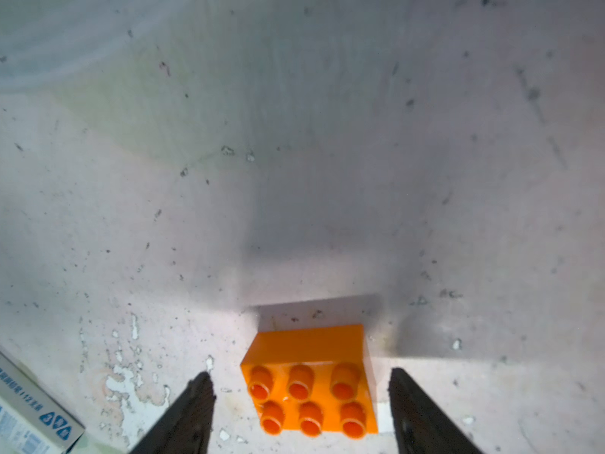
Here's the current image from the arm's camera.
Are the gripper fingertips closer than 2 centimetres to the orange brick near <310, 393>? yes
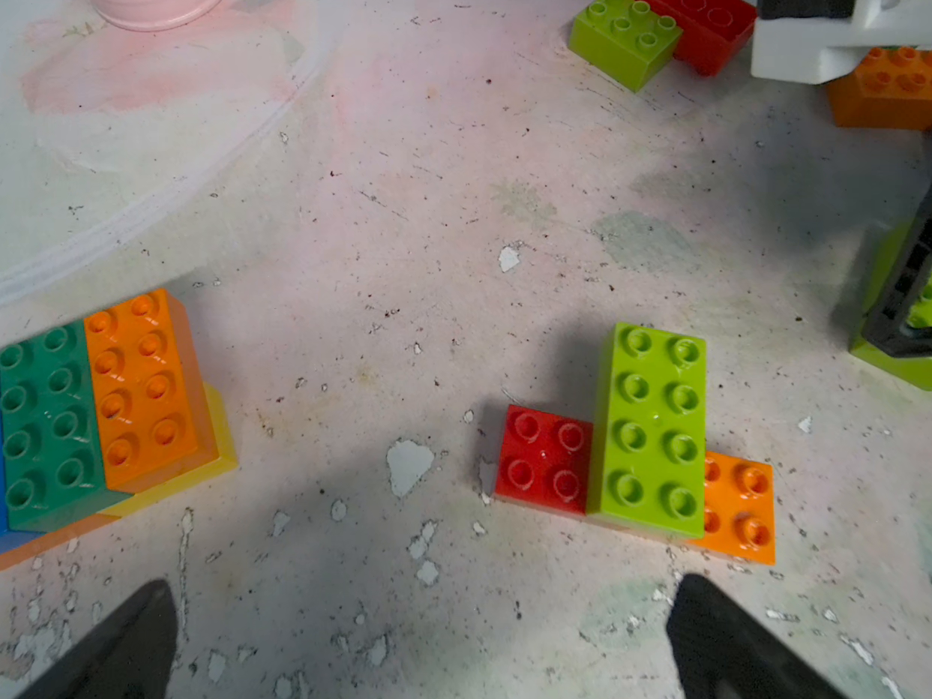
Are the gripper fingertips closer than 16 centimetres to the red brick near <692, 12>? no
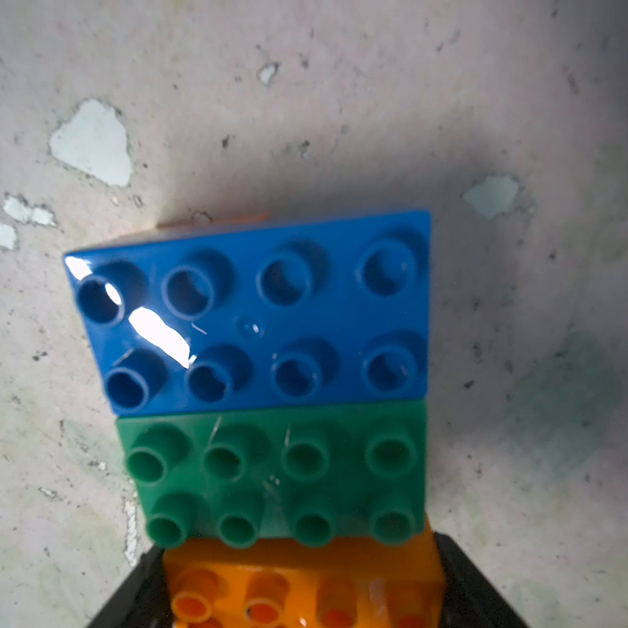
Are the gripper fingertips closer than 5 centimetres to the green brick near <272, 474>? yes
